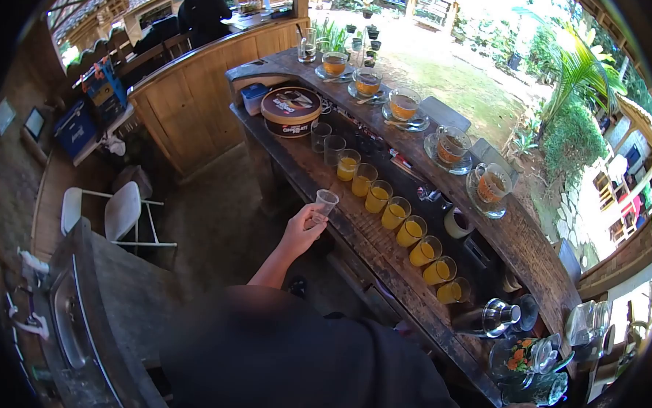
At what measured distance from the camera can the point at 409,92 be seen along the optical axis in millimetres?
547

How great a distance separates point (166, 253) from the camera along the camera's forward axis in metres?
1.332

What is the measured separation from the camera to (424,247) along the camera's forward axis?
1.587ft

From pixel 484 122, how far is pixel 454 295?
3.790m

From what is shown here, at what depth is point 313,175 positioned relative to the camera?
0.641 metres

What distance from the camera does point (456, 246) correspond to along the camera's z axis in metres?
0.551

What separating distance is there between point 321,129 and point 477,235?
611 mm

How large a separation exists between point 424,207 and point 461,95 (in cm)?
420.6

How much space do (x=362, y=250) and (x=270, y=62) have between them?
29.80 inches

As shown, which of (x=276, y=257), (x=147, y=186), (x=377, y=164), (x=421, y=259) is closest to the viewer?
(x=276, y=257)

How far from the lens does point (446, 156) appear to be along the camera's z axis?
47.8cm

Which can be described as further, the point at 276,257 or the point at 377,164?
the point at 377,164

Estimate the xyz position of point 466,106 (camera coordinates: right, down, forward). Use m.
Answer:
(2.480, -1.721, 3.139)

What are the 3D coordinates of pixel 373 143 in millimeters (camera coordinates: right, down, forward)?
(159, -206, 733)

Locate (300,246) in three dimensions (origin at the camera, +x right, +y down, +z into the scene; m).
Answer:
(-0.051, 0.083, 0.437)

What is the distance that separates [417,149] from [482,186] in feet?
0.619

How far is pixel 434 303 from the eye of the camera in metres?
0.477

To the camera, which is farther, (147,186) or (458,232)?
(147,186)

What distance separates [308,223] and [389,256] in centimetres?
22.1

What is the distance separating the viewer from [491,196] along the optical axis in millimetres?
416

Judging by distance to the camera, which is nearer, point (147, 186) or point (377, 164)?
point (377, 164)

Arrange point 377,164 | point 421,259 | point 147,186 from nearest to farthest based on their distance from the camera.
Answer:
point 421,259
point 377,164
point 147,186

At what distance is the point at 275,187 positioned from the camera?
1330 millimetres
